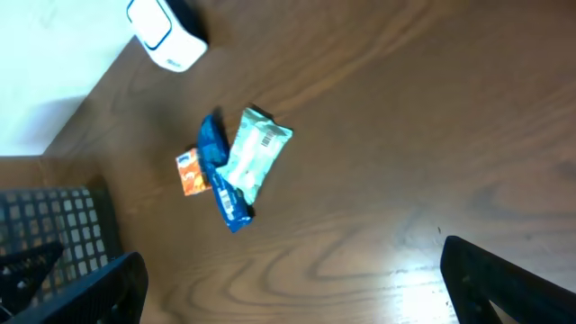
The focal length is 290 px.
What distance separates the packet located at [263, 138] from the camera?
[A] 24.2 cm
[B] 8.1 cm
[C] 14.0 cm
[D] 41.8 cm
D
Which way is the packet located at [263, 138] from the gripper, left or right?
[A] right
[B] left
B
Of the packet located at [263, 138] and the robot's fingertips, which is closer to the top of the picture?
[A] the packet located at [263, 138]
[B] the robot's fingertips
A
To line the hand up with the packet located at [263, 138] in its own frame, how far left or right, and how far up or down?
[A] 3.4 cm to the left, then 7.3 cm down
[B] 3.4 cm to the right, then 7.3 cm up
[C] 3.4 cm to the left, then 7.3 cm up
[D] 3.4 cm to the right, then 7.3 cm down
A
